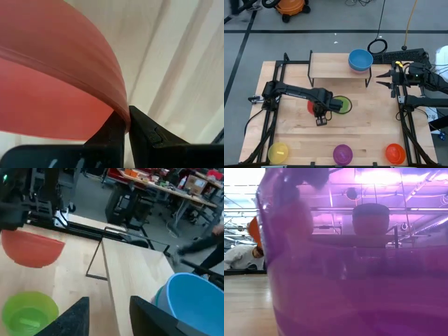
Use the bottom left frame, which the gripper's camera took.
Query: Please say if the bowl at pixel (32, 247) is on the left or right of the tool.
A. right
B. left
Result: B
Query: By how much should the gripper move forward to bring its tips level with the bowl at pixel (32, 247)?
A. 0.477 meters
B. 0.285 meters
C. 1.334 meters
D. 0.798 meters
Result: B
